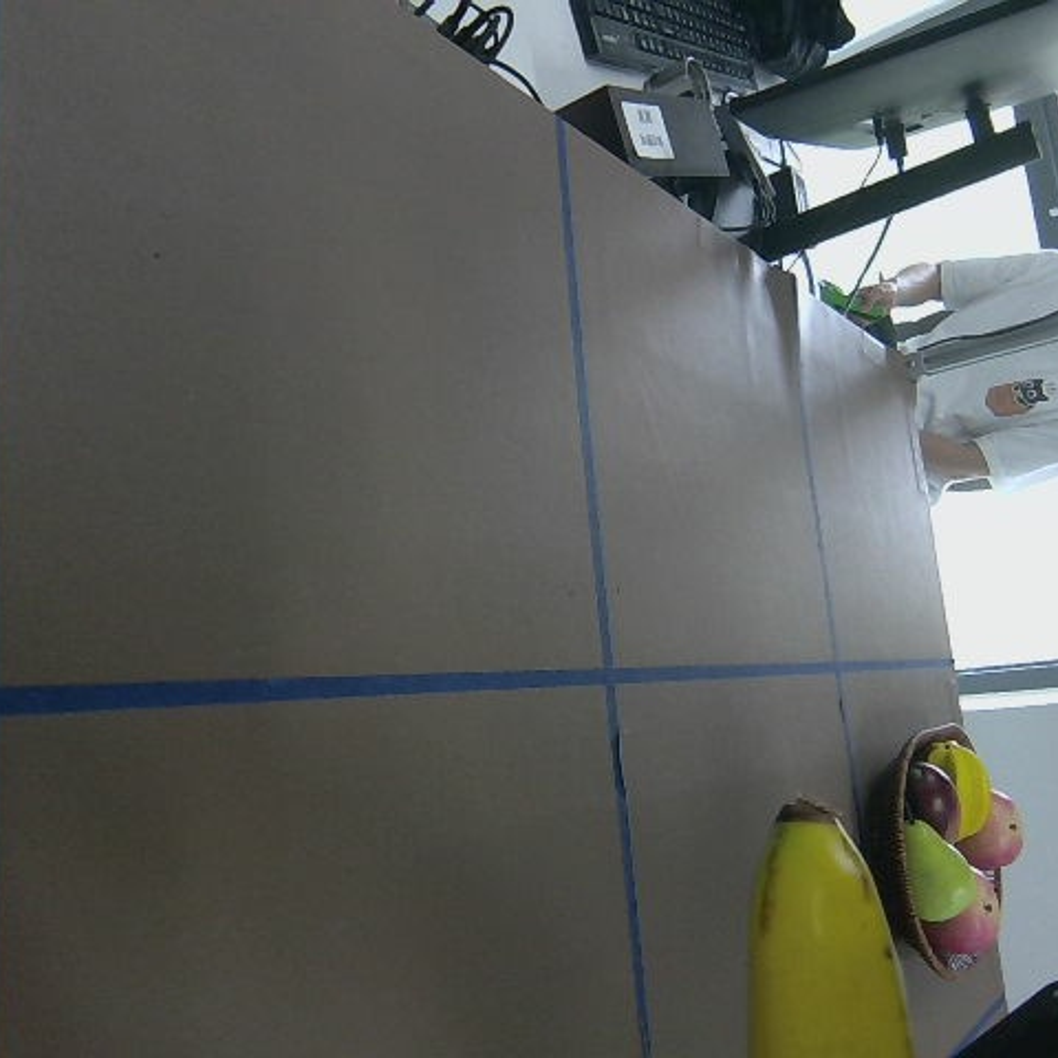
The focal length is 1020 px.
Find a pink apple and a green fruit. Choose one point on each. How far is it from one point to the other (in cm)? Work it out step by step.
Pink apple: at (970, 931), depth ≈ 93.9 cm
Green fruit: at (942, 876), depth ≈ 90.4 cm
Offset across the image ≈ 7.5 cm
Depth offset = 93.9 − 90.4 = 3.5 cm
Straight-line distance = √(offset across the image² + depth offset²) = √(7.5² + 3.5²) = 8.3 cm
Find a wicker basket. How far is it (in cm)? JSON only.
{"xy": [887, 794], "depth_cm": 98.3}
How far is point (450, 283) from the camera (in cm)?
59.4
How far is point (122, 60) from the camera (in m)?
0.437
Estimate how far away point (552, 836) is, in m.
0.579
